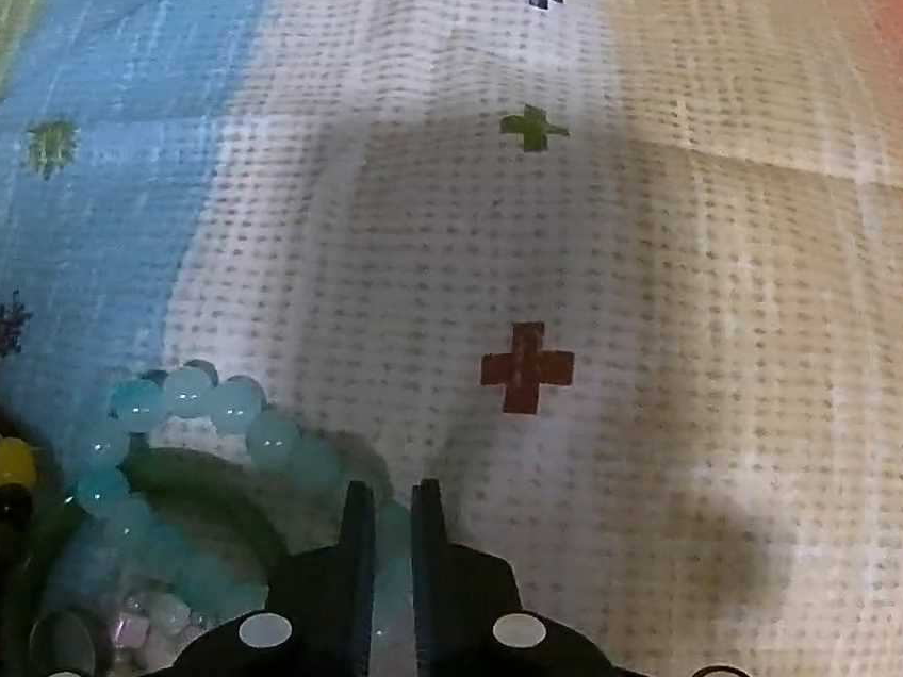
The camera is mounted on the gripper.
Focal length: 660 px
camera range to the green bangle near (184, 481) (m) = 0.133
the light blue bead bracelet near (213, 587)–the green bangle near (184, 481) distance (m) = 0.023
